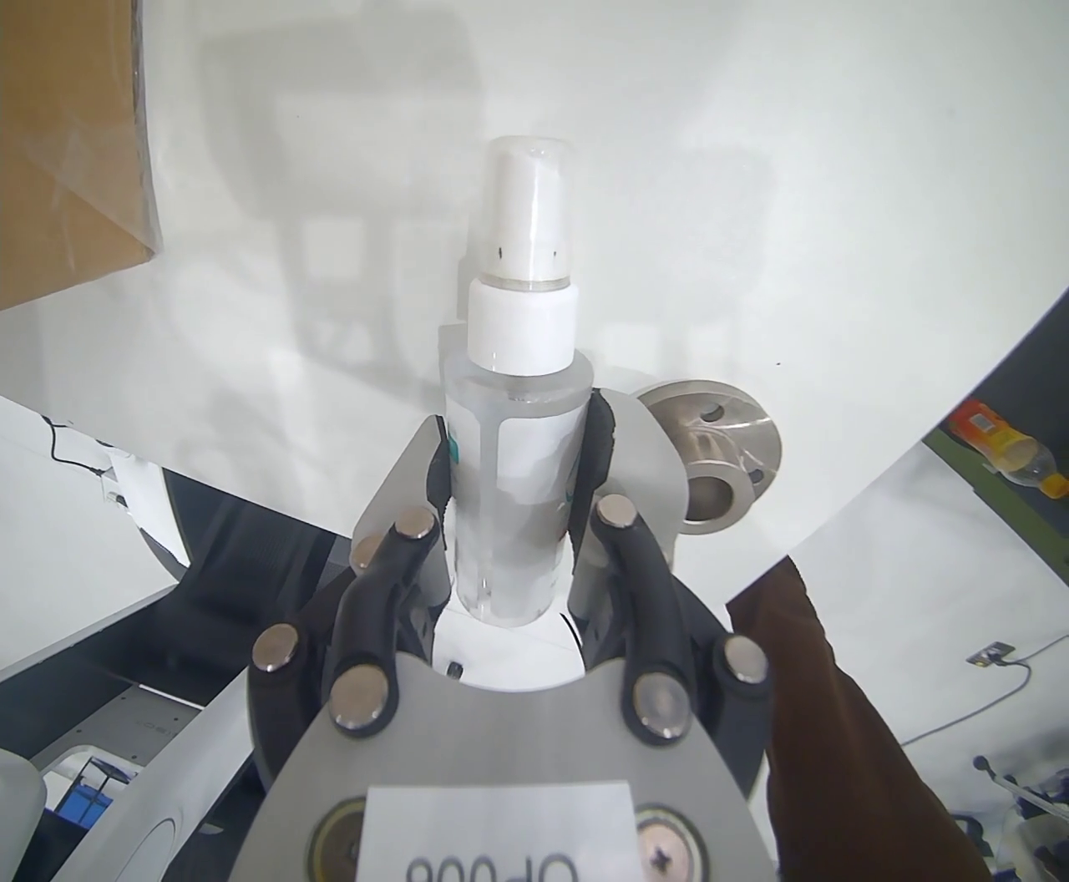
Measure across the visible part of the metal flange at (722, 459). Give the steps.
True size ~ 4.4 cm
Endpoints: (695, 379), (742, 517)
Size in the image = sqrt((742 - 695)**2 + (517 - 379)**2) = 146 px
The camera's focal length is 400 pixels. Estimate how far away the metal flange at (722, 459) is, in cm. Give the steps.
Depth = focal length * true size / size in the image = 400 * 4.4 / 146 = 12.1 cm
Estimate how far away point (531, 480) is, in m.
0.105
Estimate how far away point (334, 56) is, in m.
0.090
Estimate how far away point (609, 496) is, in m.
0.089
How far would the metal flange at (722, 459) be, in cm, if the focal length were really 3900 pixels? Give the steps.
Depth = focal length * true size / size in the image = 3900 * 4.4 / 146 = 117.5 cm
